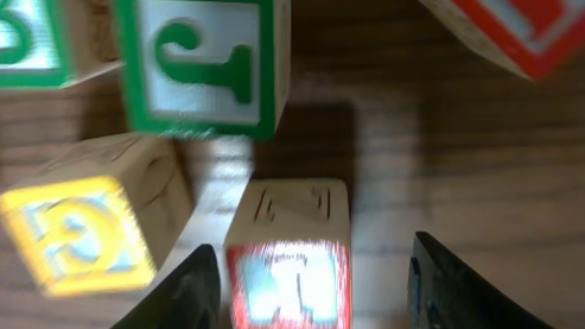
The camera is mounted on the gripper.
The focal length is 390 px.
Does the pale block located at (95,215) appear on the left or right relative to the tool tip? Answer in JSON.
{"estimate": "left"}
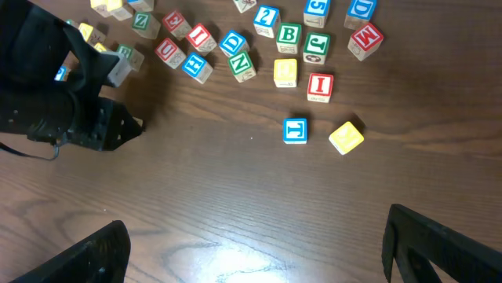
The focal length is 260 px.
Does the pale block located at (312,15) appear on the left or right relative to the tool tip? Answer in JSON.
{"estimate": "right"}
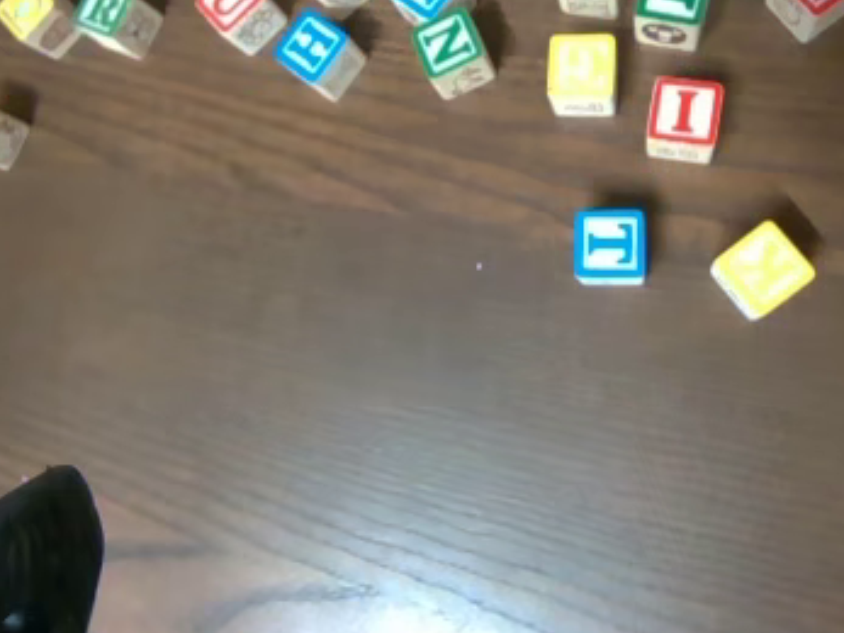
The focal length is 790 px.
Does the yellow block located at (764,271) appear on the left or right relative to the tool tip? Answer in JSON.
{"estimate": "right"}
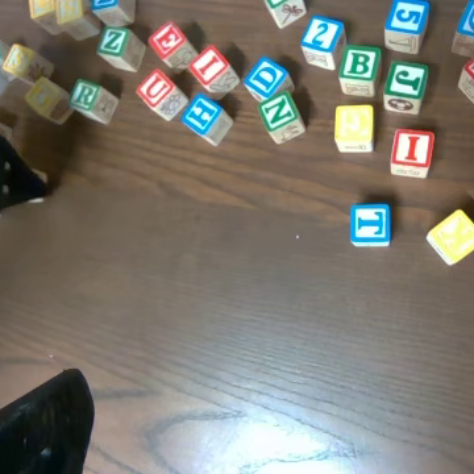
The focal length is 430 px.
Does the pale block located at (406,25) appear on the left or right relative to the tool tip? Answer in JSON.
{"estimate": "right"}
